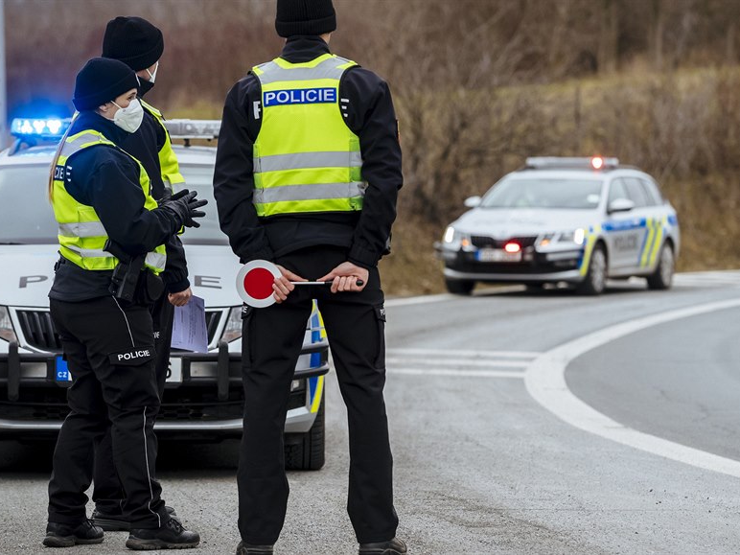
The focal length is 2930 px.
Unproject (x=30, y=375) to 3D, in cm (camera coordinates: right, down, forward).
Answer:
(-153, 44, 1322)

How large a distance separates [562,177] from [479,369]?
16872mm

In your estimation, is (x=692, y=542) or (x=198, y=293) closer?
(x=692, y=542)

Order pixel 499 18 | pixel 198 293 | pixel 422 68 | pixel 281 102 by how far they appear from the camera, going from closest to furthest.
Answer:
1. pixel 281 102
2. pixel 198 293
3. pixel 422 68
4. pixel 499 18

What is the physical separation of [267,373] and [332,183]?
26.8 inches

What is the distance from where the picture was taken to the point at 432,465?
14.8 metres

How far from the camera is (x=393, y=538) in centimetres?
987

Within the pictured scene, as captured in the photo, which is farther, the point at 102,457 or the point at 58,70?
the point at 58,70

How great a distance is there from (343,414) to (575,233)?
18963mm

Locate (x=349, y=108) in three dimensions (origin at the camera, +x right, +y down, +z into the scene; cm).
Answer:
(-7, -55, 960)

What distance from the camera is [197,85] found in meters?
58.9

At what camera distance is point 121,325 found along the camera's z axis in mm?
10819

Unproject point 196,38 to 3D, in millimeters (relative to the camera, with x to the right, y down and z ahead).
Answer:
(-3479, -4773, 58680)

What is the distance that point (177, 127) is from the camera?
15312mm

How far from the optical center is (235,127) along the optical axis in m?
9.66

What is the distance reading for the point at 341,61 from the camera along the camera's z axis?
9.74 m

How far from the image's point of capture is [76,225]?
10773mm

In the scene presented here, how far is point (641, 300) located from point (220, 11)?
22715mm

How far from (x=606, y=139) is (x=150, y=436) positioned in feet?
187

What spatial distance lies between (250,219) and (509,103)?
44518 mm

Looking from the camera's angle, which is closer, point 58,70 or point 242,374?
point 242,374

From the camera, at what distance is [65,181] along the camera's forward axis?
35.2 feet

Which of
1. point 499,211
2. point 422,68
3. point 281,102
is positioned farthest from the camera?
point 422,68
